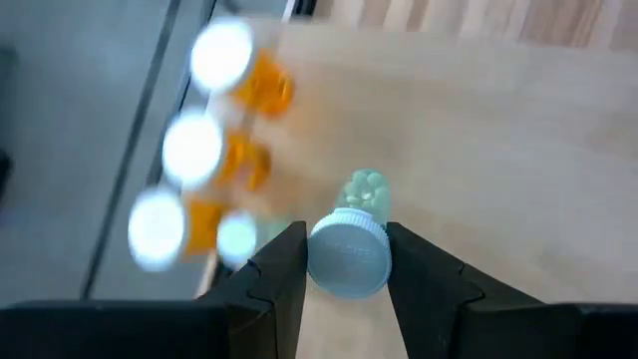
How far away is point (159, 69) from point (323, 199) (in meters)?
1.788

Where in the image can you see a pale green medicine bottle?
(366, 190)

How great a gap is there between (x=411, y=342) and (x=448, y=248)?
127 millimetres

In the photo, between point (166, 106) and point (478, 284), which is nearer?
point (478, 284)

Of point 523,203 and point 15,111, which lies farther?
point 15,111

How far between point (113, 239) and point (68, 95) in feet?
3.110

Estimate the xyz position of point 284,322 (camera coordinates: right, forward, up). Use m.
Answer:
(-0.007, 0.066, -0.029)

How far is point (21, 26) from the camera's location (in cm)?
209.8

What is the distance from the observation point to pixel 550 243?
7.00 inches

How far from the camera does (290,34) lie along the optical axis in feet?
0.816

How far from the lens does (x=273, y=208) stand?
0.239 metres

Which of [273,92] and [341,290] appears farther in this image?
[273,92]

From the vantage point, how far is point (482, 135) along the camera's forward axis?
195 mm

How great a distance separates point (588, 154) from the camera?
176mm

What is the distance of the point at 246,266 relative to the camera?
0.072 meters

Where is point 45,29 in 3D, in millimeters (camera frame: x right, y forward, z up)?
(-1743, 2020, 965)

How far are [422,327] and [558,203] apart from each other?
152 mm

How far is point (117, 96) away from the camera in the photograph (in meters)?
1.766
